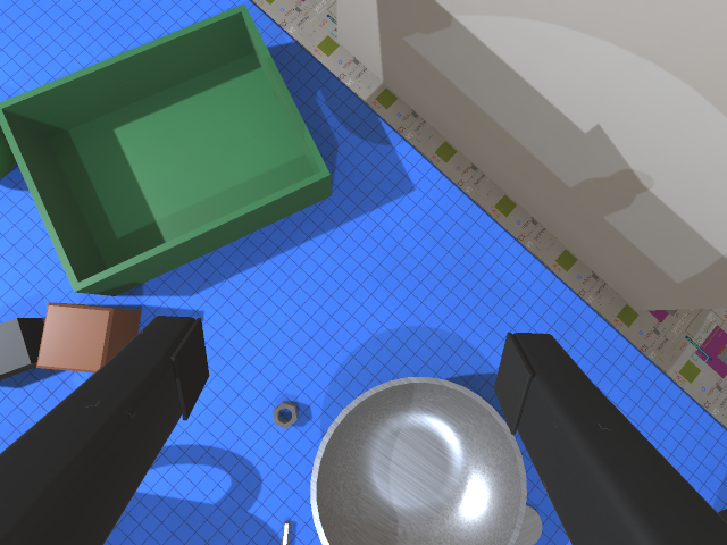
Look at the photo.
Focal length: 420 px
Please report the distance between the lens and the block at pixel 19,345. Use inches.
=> 8.9 in
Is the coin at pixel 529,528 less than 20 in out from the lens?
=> Yes
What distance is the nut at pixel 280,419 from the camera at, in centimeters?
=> 24.6 cm
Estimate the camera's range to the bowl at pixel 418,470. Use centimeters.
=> 24.7 cm
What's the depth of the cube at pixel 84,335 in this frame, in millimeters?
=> 216 mm
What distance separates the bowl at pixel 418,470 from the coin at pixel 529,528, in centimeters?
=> 7.4 cm
